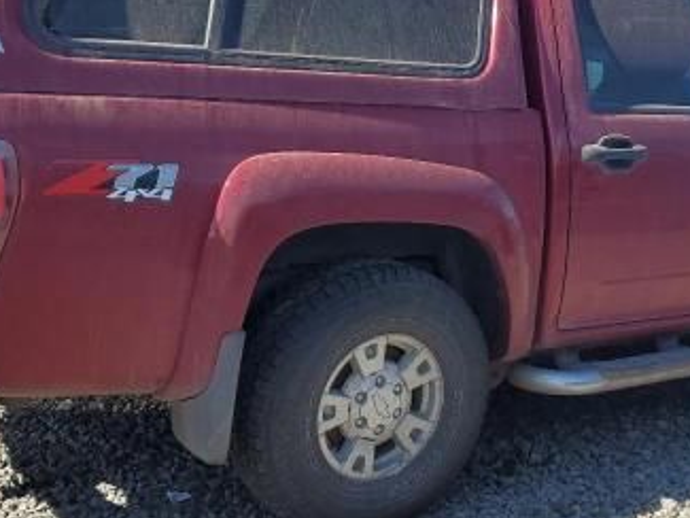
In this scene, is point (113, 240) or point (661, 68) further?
point (661, 68)

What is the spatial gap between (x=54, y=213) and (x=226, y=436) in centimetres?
83

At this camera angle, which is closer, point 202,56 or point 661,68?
point 202,56

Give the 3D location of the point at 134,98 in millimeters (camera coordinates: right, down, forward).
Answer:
(-565, -433, 2768)

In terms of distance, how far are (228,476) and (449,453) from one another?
83cm

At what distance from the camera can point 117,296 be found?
2.79 meters

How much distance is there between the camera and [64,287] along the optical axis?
107 inches

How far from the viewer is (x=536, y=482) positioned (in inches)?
148

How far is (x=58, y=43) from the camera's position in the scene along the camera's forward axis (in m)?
2.74

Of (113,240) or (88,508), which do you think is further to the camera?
(88,508)

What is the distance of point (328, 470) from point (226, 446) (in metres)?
0.36

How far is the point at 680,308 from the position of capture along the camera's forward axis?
3.95 meters

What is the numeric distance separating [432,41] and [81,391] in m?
1.55

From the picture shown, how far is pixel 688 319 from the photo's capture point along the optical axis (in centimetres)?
400

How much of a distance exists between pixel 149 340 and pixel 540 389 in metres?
1.48

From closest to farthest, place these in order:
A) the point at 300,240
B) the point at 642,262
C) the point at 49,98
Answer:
the point at 49,98 → the point at 300,240 → the point at 642,262

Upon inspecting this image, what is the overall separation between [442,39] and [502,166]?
0.47 meters

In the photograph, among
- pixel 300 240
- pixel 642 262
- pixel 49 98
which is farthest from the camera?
pixel 642 262

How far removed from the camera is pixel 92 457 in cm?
379

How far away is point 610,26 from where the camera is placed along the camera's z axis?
3.72 m

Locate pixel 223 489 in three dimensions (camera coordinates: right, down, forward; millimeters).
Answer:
(-419, 803, 3602)

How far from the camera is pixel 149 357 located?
289 centimetres

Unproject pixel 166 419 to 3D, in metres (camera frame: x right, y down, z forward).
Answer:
(-0.71, 0.64, 4.16)
